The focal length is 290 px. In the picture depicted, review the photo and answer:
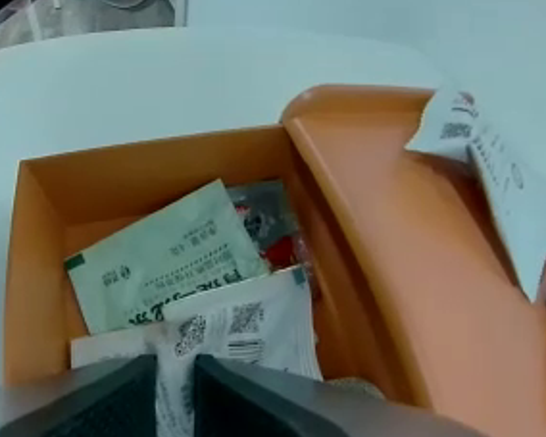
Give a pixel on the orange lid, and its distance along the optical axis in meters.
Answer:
(423, 289), 0.097 meters

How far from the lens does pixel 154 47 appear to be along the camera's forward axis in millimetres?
251

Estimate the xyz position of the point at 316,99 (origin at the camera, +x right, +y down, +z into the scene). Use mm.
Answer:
(20, -50, 121)

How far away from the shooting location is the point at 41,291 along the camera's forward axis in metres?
0.087

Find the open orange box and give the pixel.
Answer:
(131, 168)

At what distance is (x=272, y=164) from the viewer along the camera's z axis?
0.146 metres

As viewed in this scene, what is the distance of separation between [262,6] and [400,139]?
0.967m

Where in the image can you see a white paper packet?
[496, 172]

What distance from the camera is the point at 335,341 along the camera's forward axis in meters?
0.132

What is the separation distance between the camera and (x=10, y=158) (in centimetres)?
14.2

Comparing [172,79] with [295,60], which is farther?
[295,60]

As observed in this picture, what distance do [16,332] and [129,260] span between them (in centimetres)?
6.3

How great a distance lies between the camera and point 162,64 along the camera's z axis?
0.237 m

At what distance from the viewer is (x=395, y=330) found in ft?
0.293

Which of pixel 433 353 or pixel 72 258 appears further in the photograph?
pixel 72 258

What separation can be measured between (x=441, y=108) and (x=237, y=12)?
1160 mm

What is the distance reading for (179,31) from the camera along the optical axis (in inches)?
10.96

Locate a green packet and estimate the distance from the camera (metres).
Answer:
(162, 258), 0.126 metres

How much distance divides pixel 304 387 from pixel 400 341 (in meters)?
0.033

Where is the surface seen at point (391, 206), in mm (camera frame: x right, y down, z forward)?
(44, -4, 111)
